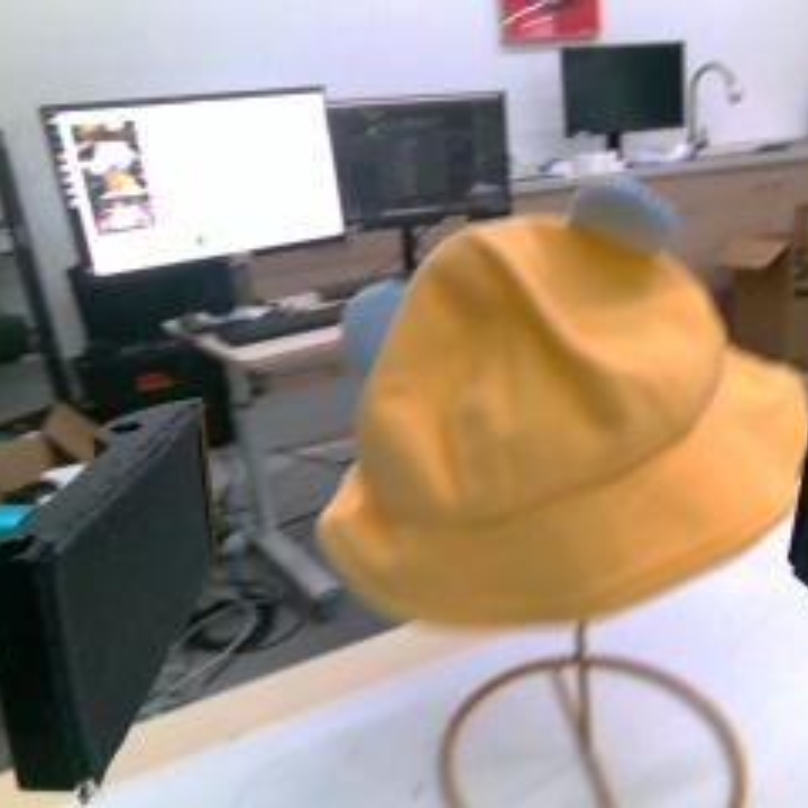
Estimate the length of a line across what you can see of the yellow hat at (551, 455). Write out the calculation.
Actual size ≈ 15.7 cm
Edge pixels: (404, 295), (668, 583)
Apparent size = √((668 - 404)² + (583 - 295)²) = 391 px
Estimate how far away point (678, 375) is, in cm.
27.0
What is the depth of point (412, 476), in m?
0.291
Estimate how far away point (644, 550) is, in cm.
24.7
